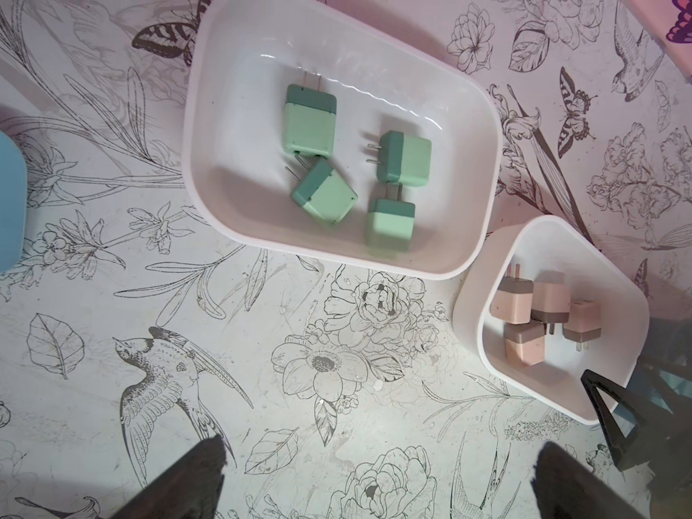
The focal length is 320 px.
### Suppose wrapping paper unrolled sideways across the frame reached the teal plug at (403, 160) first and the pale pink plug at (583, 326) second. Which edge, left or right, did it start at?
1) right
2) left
2)

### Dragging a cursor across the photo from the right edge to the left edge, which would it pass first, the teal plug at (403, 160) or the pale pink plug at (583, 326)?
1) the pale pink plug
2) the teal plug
1)

